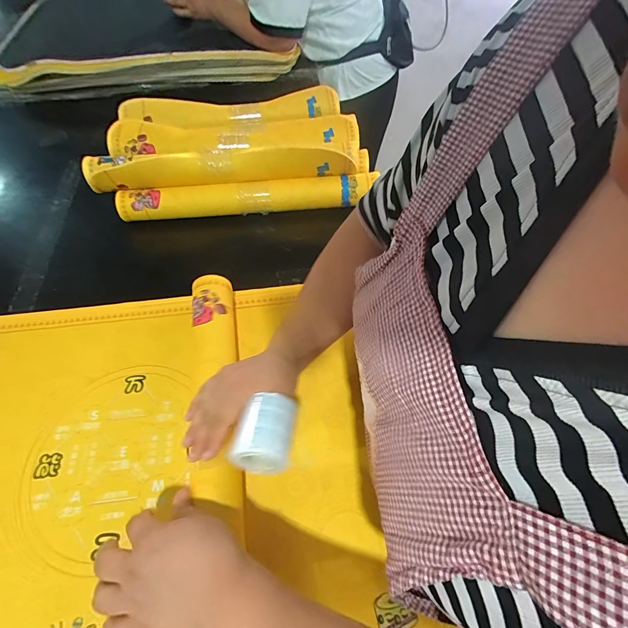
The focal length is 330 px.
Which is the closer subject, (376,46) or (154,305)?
(154,305)

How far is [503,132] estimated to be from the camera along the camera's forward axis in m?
0.193

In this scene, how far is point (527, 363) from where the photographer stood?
0.558ft

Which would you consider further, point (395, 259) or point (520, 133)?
point (395, 259)

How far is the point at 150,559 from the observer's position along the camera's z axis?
0.926 feet

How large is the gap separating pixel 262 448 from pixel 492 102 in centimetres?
33.0

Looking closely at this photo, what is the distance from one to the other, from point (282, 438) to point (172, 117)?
0.841m

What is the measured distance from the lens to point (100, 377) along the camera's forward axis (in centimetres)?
49.3

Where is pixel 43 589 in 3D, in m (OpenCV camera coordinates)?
(-0.292, 0.299, 0.361)

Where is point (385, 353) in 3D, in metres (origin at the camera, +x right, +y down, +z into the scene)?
(0.056, 0.031, 0.262)

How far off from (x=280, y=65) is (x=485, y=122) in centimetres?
98.5

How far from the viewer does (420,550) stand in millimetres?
201

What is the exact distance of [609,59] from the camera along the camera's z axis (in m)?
0.155

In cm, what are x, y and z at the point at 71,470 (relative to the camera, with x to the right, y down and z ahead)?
(-30.9, 19.9, 42.4)

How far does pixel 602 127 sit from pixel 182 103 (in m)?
0.891

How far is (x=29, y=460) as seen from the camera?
43.3cm

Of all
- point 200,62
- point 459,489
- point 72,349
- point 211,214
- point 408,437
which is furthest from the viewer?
point 200,62

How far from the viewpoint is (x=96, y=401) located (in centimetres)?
47.1

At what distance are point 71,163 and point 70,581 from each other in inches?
33.69

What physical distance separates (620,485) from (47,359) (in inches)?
25.51

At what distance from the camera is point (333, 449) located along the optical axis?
1.393 ft

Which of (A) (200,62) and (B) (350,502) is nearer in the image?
(B) (350,502)

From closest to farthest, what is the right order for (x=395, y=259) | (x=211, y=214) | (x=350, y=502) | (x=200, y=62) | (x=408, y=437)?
(x=408, y=437), (x=395, y=259), (x=350, y=502), (x=211, y=214), (x=200, y=62)
